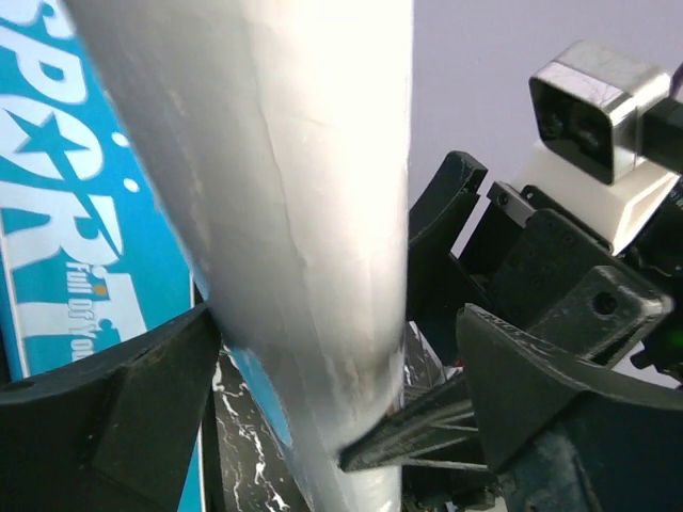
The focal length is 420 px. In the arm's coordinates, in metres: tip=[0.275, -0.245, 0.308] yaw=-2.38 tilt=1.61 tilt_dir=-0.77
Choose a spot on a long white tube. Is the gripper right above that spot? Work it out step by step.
Long white tube: pixel (264, 109)
Going straight down, the gripper lands at: (58, 475)
Gap right in the picture ≈ -0.072 m, after correcting for the viewing angle (in raw pixels, the point is right of the landing spot)
Gap up in the picture ≈ -0.026 m, after correcting for the viewing angle (in raw pixels, the point is above the landing spot)
Picture right, in the arm's axes = (cos(yaw), sin(yaw)) = (cos(-2.38), sin(-2.38)) = (-0.724, -0.690)
Picture up, in the arm's axes = (-sin(yaw), cos(yaw)) = (0.690, -0.724)
Move = gap right × picture right + gap up × picture up = -0.072 × (-0.724, -0.690) + (-0.026) × (0.690, -0.724) = (0.034, 0.069) m
Target = tip + move = (0.275, -0.245) + (0.034, 0.069) = (0.309, -0.176) m
Distance to move = √(0.034² + 0.069²) = 0.077 m
Lined up (within 0.02 m)? 0.077 ≥ 0.02, so no
